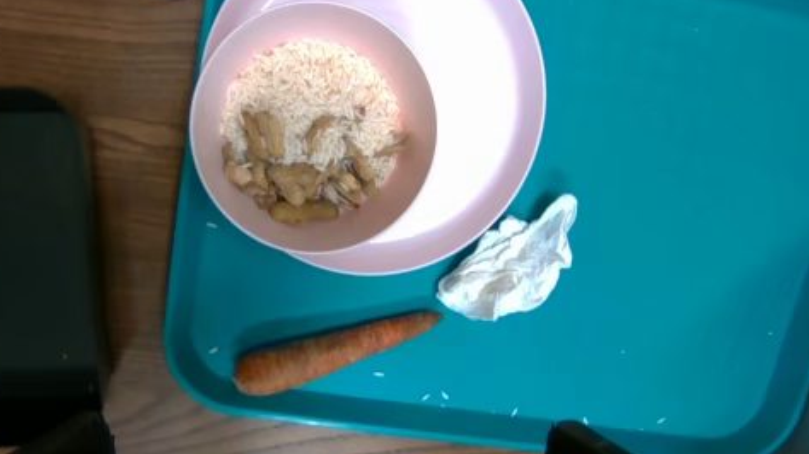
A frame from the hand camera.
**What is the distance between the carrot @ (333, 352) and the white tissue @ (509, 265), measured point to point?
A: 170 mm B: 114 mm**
B

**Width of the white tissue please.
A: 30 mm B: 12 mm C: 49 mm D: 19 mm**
C

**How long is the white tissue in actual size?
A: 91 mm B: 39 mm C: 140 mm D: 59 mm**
A

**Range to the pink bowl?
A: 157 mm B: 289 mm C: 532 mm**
B

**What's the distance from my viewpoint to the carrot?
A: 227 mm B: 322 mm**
B

